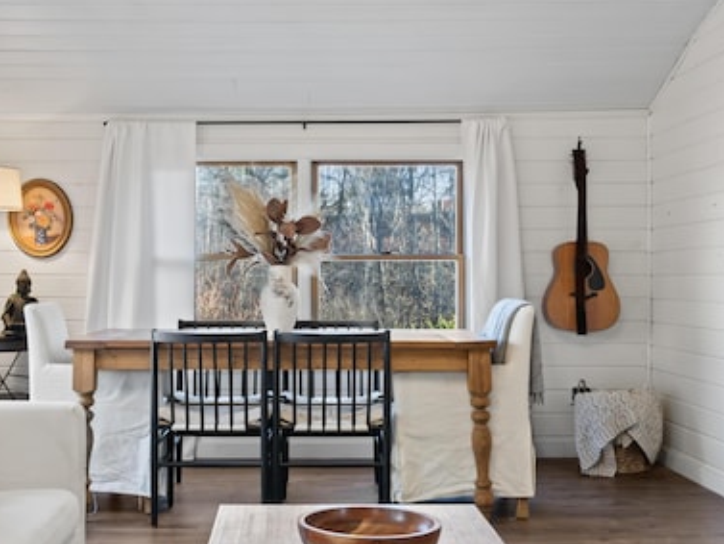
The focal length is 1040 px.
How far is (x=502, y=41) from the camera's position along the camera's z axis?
5.54 metres

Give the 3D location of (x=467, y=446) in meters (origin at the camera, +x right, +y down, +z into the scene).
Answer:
(0.47, 0.79, 4.73)

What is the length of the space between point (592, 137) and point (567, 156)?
0.18 meters

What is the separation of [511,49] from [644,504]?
242 centimetres

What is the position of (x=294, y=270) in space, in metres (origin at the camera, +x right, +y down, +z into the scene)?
(-0.33, -0.01, 5.02)

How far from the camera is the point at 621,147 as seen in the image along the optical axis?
623 centimetres

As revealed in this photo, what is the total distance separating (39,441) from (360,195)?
347 centimetres

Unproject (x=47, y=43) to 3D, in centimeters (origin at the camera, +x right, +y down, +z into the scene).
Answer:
(-165, -120, 538)

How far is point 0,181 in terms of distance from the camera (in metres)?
5.60

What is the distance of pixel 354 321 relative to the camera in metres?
5.75

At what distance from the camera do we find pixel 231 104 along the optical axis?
19.7ft

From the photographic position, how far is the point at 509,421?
187 inches

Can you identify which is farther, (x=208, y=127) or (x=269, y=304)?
(x=208, y=127)

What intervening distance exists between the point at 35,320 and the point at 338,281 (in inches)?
79.1

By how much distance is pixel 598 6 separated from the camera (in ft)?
17.4

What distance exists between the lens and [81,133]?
6.06m

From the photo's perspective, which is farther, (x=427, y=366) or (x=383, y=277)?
(x=383, y=277)

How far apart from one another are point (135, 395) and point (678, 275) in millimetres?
2972

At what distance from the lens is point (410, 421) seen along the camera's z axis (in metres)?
4.70

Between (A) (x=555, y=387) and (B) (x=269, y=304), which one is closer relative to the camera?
(B) (x=269, y=304)

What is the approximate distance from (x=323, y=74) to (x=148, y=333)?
1.74 meters
